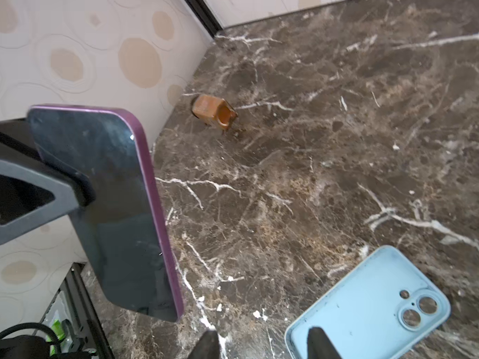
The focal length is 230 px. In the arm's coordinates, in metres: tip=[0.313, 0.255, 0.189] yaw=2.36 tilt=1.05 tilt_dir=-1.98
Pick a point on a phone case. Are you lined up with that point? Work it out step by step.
Phone case: at (362, 314)
Spot straight below the gripper: (357, 337)
Error right in the picture ≈ 0.008 m
Error up in the picture ≈ 0.018 m
Picture right, in the arm's axes = (cos(yaw), sin(yaw)) = (cos(2.36), sin(2.36)) = (-0.710, 0.704)
Picture up, in the arm's axes = (-sin(yaw), cos(yaw)) = (-0.704, -0.710)
Move = error right × picture right + error up × picture up = 0.008 × (-0.710, 0.704) + 0.018 × (-0.704, -0.710) = (-0.018, -0.007) m
New position = tip + move = (0.313, 0.255) + (-0.018, -0.007) = (0.295, 0.248) m
Distance to move = √((-0.018)² + (-0.007)²) = 0.019 m
Lined up (within 0.02 m)? 0.019 < 0.02, so yes
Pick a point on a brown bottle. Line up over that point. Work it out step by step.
Brown bottle: at (211, 109)
Spot straight below the gripper: (357, 337)
Error right in the picture ≈ -0.191 m
Error up in the picture ≈ 0.359 m
Picture right, in the arm's axes = (cos(yaw), sin(yaw)) = (cos(2.36), sin(2.36)) = (-0.710, 0.704)
Picture up, in the arm's axes = (-sin(yaw), cos(yaw)) = (-0.704, -0.710)
Move = error right × picture right + error up × picture up = -0.191 × (-0.710, 0.704) + 0.359 × (-0.704, -0.710) = (-0.117, -0.389) m
New position = tip + move = (0.313, 0.255) + (-0.117, -0.389) = (0.196, -0.134) m
Distance to move = √((-0.117)² + (-0.389)²) = 0.406 m
Lined up already (within 0.02 m)? 0.406 ≥ 0.02, so no
